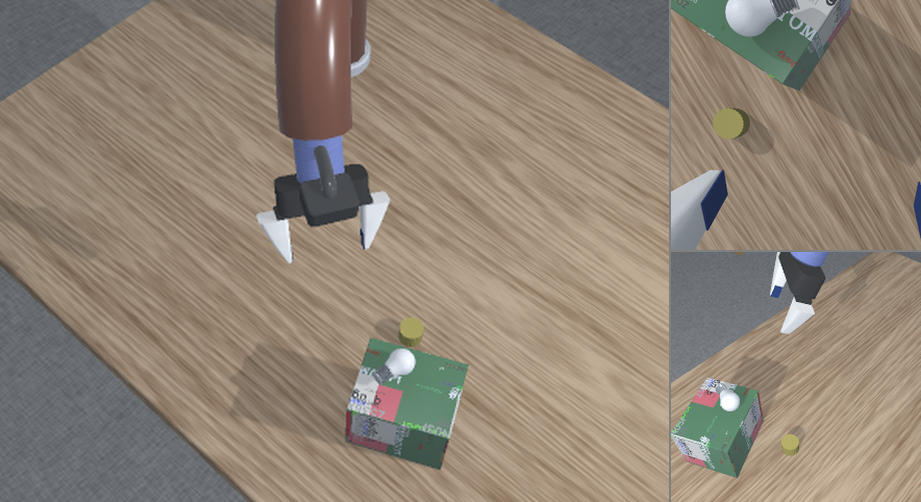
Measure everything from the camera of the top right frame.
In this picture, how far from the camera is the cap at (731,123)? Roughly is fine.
0.34 meters from the camera.
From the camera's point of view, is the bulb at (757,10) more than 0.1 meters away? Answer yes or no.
Yes
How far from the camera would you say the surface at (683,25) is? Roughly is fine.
Around 0.36 meters.
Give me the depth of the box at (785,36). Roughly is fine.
Estimated at 0.25 meters.
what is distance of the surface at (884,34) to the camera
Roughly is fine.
Estimated at 0.33 meters.
